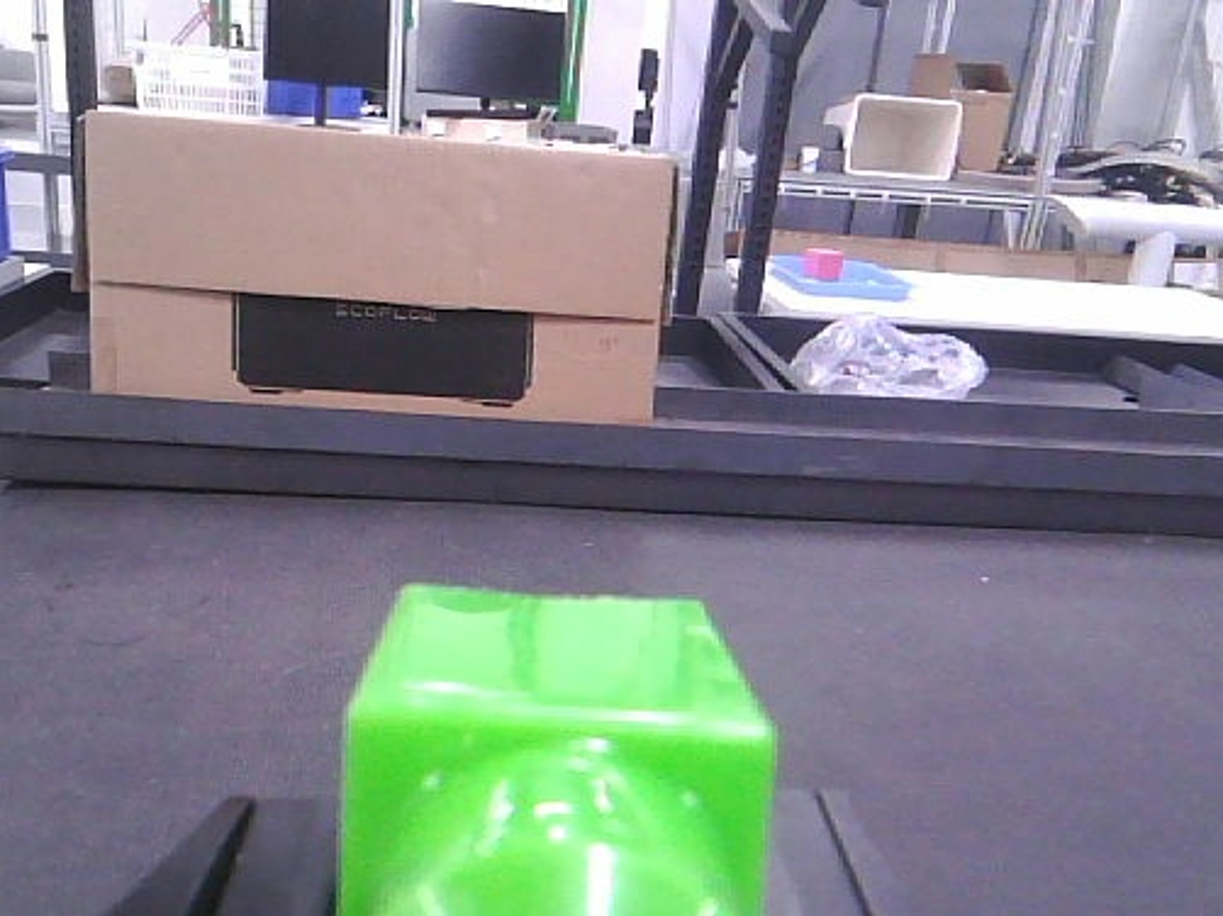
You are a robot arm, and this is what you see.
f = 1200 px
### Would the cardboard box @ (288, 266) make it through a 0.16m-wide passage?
No

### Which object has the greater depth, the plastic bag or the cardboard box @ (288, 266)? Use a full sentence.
Given the plastic bag and the cardboard box @ (288, 266), the farther one from the lens is the plastic bag.

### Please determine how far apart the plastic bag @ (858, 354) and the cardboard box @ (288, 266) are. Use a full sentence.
As the crow flies, the plastic bag @ (858, 354) to the cardboard box @ (288, 266) is 1.06m.

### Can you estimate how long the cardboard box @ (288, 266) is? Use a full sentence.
A ruler laid along the cardboard box @ (288, 266) would read about 0.45m.

